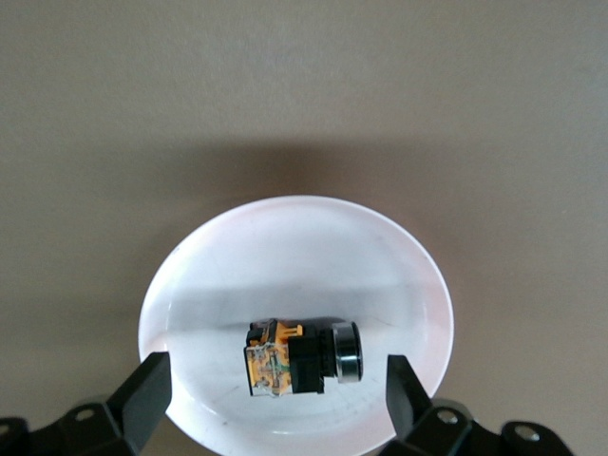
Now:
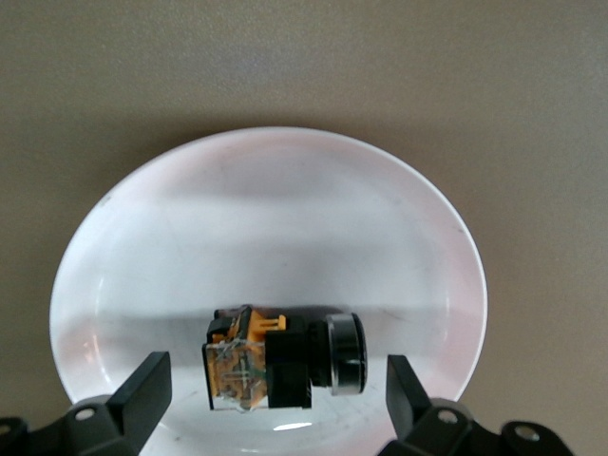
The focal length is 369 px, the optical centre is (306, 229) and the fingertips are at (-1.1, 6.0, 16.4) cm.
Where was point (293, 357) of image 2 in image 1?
[309, 355]
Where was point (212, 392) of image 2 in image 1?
[251, 382]
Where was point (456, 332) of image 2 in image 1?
[433, 334]
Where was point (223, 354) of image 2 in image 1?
[259, 354]
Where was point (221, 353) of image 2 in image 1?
[257, 353]
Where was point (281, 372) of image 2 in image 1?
[300, 367]
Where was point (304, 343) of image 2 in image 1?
[316, 345]
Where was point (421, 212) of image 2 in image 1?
[397, 246]
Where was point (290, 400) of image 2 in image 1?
[308, 387]
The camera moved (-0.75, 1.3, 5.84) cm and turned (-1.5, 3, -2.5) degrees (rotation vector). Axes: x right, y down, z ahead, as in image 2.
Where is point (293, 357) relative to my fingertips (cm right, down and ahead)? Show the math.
Match in image 1: (309, 355)
Lens distortion: small
Corrected for the turn = (309, 355) rotated by (1.5, -3, 2.5) degrees = (284, 344)
Disparity in y = 344 - 357 = -13 px
Pixels from centre = 344 - 229 = 115 px
Depth = (focal length · move down - pixels from centre · move ahead) / disparity = (369 · 1.3 - 115 · 5.84) / (-13) = (479.7 - 671.6) / (-13) = -191.9 / (-13) = 14.8 cm
Right of the camera = (x - centre x) · depth / focal length = (293 - 306) · 14.8 / 369 = -0.5 cm
Down from the camera = (y - centre y) · depth / focal length = (357 - 229) · 14.8 / 369 = 5.1 cm
Offset = (right, down, depth) - fingertips = (-0.5, 5.1, 14.8) - (-1.1, 6.0, 16.4) = (0.6, -0.9, -1.6) cm
Would closing now pinch that exact spot? yes
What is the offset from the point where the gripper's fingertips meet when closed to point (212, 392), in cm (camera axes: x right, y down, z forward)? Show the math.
Match in image 1: (251, 382)
Lens distortion: small
Corrected for the turn = (251, 382) rotated by (1.5, -3, 2.5) degrees = (225, 369)
Disparity in y = 369 - 392 = -23 px
Pixels from centre = 369 - 229 = 140 px
Depth = (focal length · move down - pixels from centre · move ahead) / disparity = (369 · 1.3 - 140 · 5.84) / (-23) = (479.7 - 817.6) / (-23) = -337.9 / (-23) = 14.7 cm
Right of the camera = (x - centre x) · depth / focal length = (212 - 306) · 14.7 / 369 = -3.7 cm
Down from the camera = (y - centre y) · depth / focal length = (392 - 229) · 14.7 / 369 = 6.5 cm
Offset = (right, down, depth) - fingertips = (-3.7, 6.5, 14.7) - (-1.1, 6.0, 16.4) = (-2.6, 0.5, -1.7) cm
Would closing now pinch that exact spot? maybe
